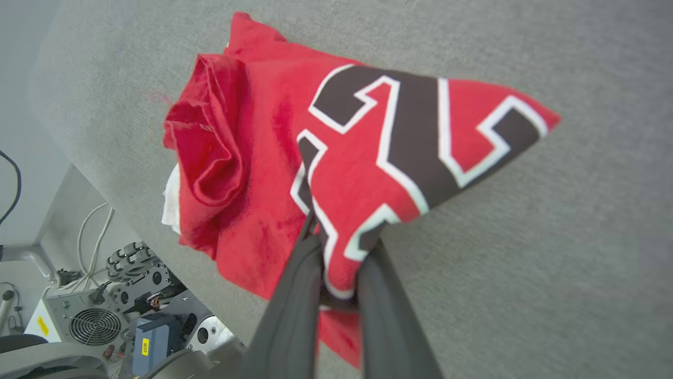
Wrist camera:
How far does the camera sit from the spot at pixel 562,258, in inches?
5.2
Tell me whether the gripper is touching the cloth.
Yes, it is.
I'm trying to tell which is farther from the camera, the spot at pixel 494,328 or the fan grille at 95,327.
fan grille at 95,327
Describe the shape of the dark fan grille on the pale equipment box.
The fan grille is round.
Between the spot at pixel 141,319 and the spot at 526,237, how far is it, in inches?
25.6
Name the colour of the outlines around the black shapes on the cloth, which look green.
The outlines around the black shapes are white, not green.
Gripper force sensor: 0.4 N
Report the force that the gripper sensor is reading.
0.4 N
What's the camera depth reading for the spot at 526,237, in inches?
5.5
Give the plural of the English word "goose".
Geese
